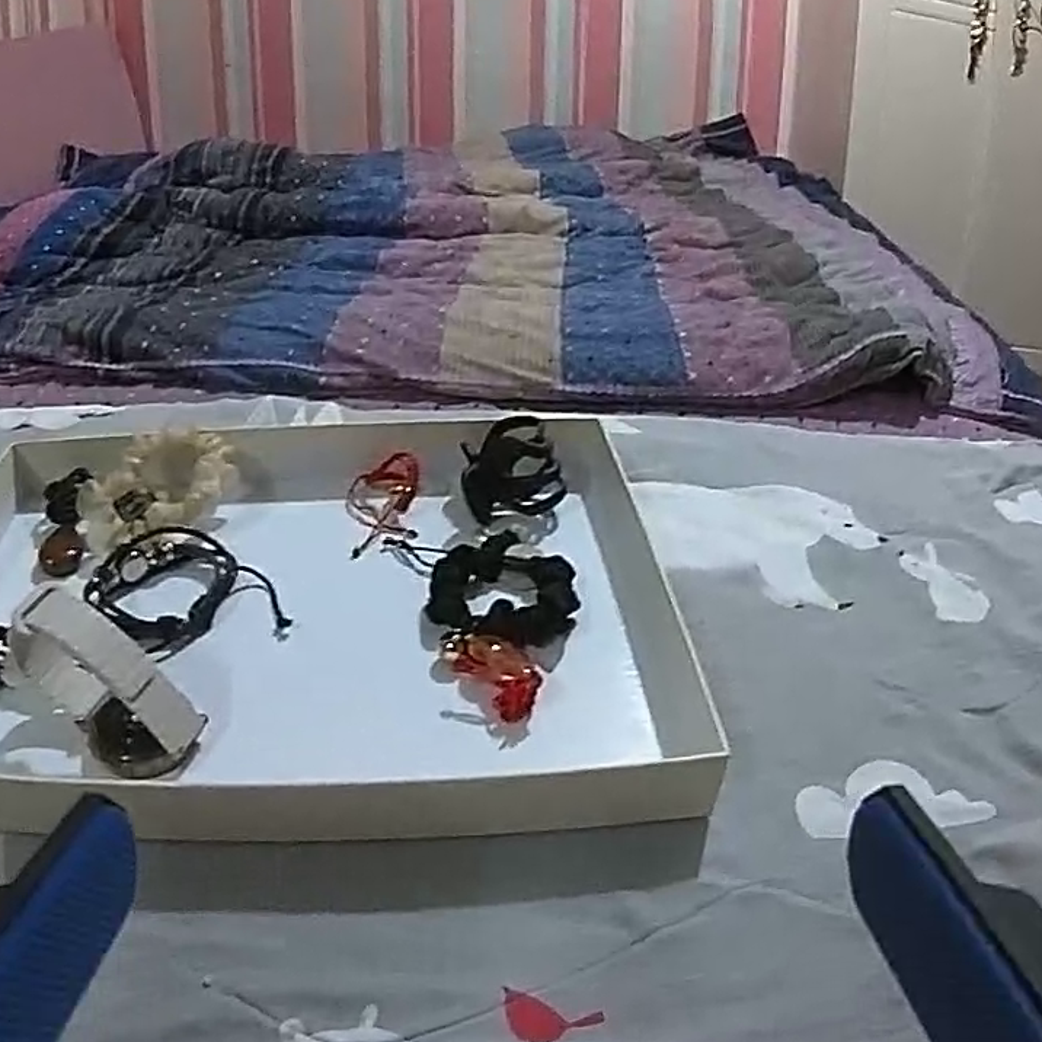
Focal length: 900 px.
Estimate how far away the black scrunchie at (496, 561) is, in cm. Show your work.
Actual span ≈ 6.6 cm
Opposite edges: (431, 572), (579, 603)
Span in the image = √((579 - 431)² + (603 - 572)²) = 151 px
Distance = focal length · actual span / span in the image = 900 · 6.6 / 151 = 39.3 cm
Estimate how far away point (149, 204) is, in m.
1.70
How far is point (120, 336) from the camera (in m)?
1.23
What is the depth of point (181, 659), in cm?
36.4
